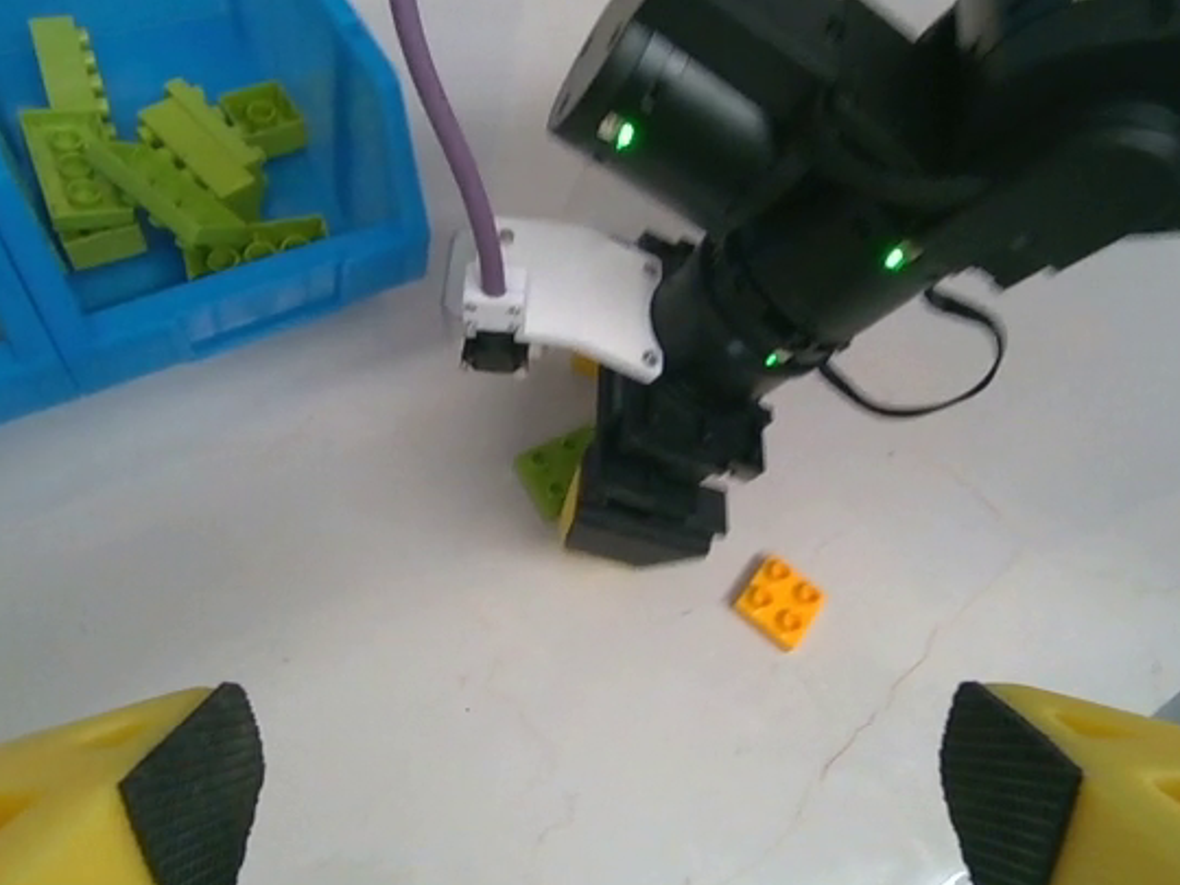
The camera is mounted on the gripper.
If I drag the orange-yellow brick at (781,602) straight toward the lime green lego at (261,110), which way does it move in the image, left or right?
left

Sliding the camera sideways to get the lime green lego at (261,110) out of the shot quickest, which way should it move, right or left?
right

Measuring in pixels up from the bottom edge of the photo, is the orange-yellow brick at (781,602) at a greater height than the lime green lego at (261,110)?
no

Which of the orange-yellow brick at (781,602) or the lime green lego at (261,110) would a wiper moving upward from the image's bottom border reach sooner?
the orange-yellow brick

